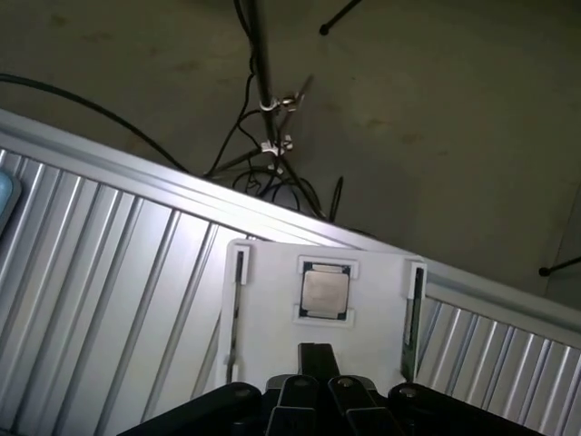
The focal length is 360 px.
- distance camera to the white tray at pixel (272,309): 35 cm
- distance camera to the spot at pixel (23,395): 35 cm
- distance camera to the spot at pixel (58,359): 35 cm
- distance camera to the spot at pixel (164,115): 121 cm
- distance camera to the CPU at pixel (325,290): 34 cm
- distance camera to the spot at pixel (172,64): 122 cm
